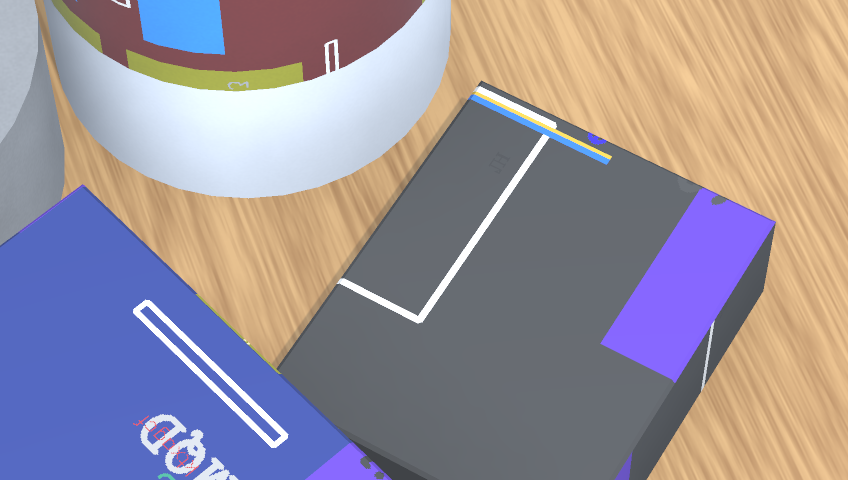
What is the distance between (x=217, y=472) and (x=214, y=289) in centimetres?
9.4

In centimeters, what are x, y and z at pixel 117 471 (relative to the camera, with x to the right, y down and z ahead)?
(-5.5, 4.1, 51.6)

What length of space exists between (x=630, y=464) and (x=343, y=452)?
67mm

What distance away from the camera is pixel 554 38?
63.8cm

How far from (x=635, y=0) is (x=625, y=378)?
11.7 centimetres

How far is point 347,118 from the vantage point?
23.66 inches

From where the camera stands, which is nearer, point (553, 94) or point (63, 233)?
point (63, 233)

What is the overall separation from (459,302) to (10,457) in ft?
0.327

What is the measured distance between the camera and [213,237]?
611 millimetres

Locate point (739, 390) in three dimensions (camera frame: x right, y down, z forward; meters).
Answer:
(0.065, 0.031, 0.590)

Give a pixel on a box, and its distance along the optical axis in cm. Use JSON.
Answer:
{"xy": [531, 306], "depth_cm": 56.8}

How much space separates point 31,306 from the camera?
1.752 feet

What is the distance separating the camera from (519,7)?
0.642 metres

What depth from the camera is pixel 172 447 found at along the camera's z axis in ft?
1.700

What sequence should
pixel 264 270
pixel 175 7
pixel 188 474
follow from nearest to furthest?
1. pixel 188 474
2. pixel 175 7
3. pixel 264 270

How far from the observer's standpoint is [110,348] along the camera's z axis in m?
0.529

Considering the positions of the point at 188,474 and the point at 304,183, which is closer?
the point at 188,474

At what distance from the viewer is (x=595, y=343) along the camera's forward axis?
56.3 cm
